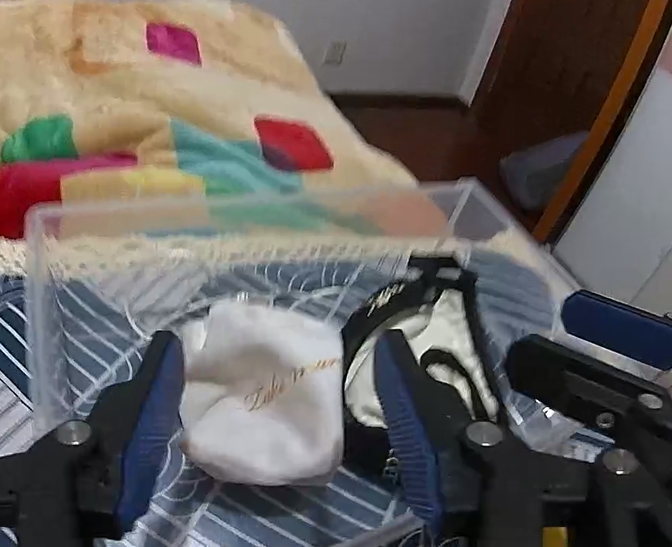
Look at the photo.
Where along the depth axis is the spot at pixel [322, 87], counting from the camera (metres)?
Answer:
~1.860 m
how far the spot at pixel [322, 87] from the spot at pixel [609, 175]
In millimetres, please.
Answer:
~1191 mm
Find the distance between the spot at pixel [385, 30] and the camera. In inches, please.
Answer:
~70.7 in
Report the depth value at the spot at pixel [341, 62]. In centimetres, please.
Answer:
~181.0 cm
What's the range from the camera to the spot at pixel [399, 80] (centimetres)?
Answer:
~205.6 cm
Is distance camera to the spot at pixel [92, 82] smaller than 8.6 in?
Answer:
no
